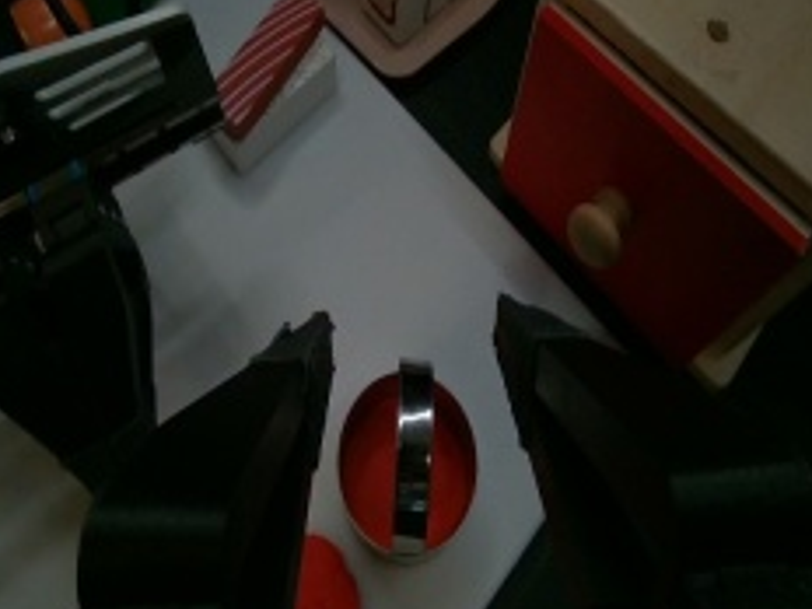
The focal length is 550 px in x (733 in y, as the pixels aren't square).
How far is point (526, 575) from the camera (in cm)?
22.8
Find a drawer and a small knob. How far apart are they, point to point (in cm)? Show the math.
Drawer: pixel (659, 218), depth ≈ 21.9 cm
Small knob: pixel (596, 225), depth ≈ 22.5 cm
Offset in the image plane ≈ 2.4 cm
Depth offset = 22.5 − 21.9 = 0.6 cm
Straight-line distance = √(offset in the image plane² + depth offset²) = √(2.4² + 0.6²) = 2.5 cm
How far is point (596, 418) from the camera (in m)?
0.090
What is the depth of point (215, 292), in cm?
28.1
